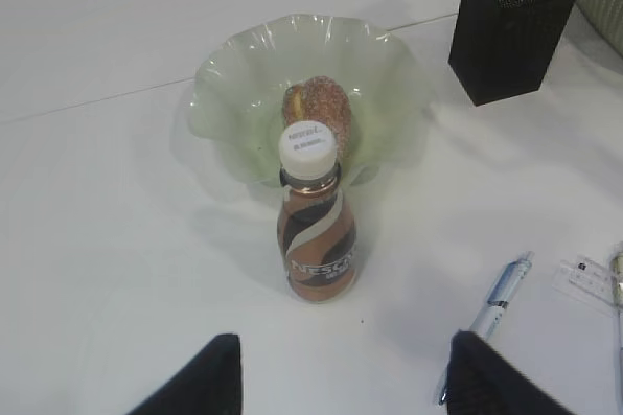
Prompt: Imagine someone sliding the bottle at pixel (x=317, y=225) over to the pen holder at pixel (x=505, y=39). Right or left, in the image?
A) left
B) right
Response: B

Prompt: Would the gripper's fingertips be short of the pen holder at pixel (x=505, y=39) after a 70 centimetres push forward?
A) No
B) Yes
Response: A

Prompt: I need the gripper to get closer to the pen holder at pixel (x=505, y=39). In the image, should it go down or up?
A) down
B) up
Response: B

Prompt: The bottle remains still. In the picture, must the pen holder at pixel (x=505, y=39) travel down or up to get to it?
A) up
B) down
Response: B

